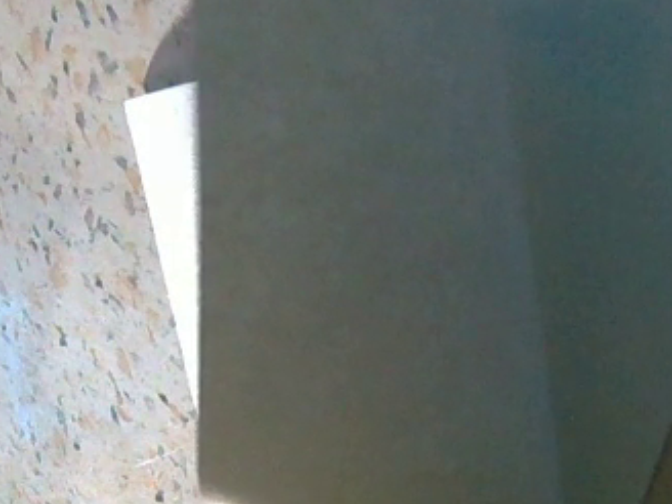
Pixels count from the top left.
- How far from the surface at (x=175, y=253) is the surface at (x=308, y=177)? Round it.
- around 3 cm
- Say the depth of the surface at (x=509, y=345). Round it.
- around 7 cm
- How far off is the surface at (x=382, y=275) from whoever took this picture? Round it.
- around 8 cm
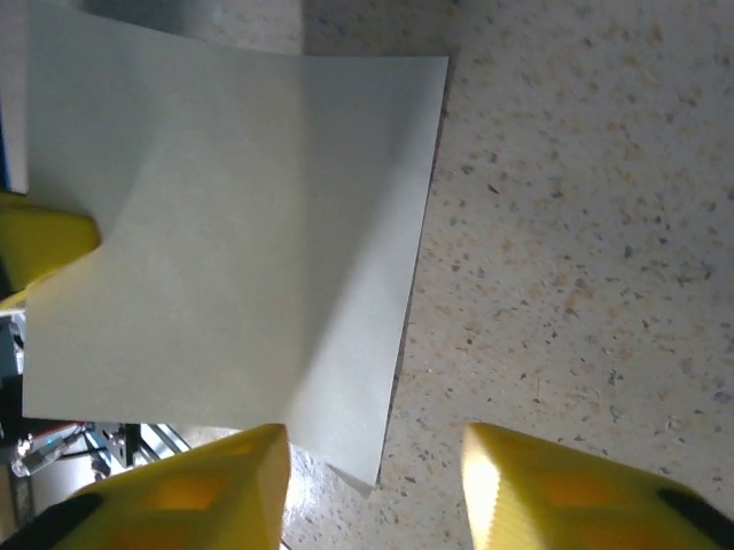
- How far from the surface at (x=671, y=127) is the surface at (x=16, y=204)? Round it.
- around 25 cm
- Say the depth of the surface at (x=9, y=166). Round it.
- around 53 cm
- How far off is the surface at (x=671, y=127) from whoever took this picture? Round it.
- around 12 cm
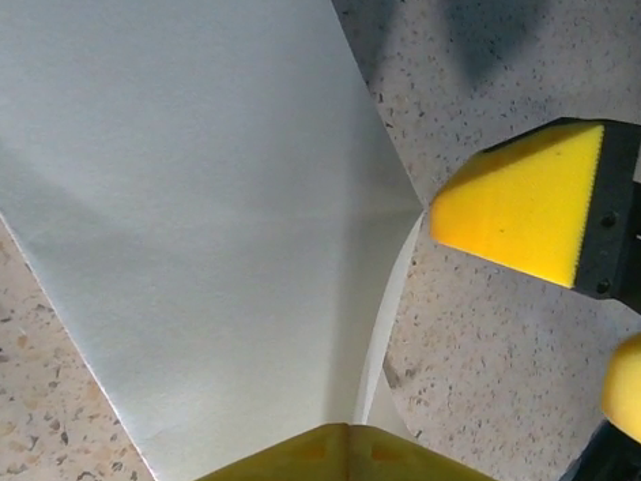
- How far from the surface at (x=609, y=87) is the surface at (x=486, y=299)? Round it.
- around 20 cm
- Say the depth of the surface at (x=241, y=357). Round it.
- around 16 cm
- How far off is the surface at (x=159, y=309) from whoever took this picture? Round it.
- around 14 cm
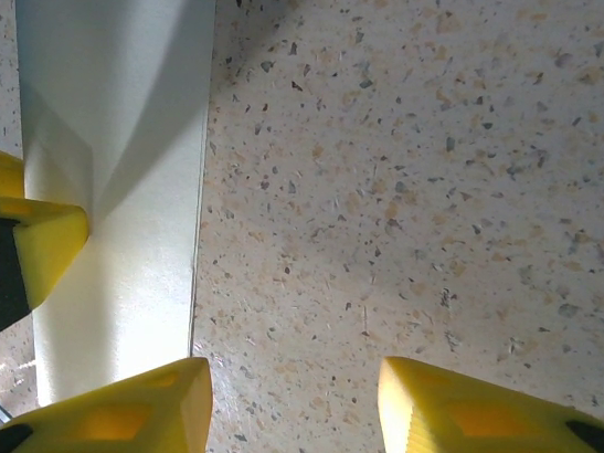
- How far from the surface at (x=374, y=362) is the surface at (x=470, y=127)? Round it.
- around 7 cm
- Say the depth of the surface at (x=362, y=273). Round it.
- around 12 cm
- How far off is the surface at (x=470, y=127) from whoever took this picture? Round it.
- around 10 cm
